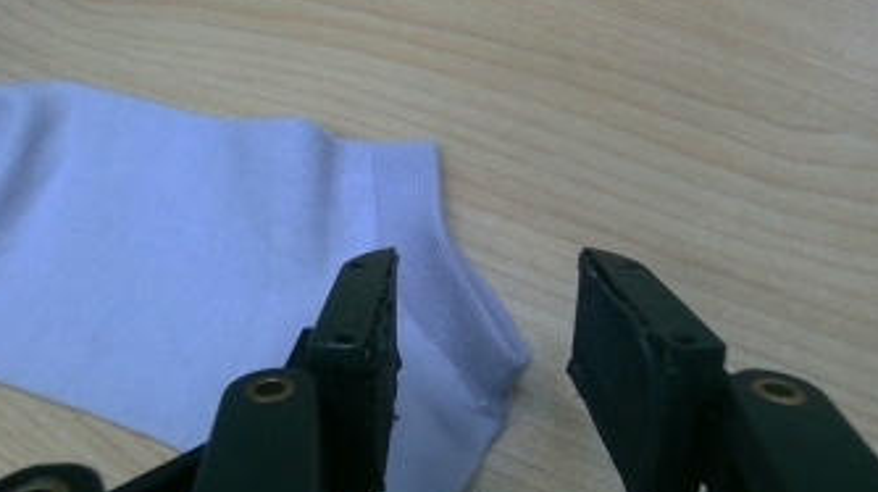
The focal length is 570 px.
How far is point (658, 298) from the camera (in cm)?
8.0
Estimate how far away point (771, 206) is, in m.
0.140
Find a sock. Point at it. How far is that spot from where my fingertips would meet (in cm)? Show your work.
Where the fingertips would meet: at (483, 290), depth ≈ 11.2 cm
Sock: at (124, 235), depth ≈ 14.5 cm
Ahead = object depth − fingertip depth = 14.5 − 11.2 = 3.3 cm
Right of the fingertips ≈ -8.9 cm
Down from the fingertips ≈ -1.2 cm
Straight-line distance = √(ahead² + right² + down²) = √(3.3² + (-8.9)² + (-1.2)²) = 9.6 cm
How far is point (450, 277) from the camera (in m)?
0.129
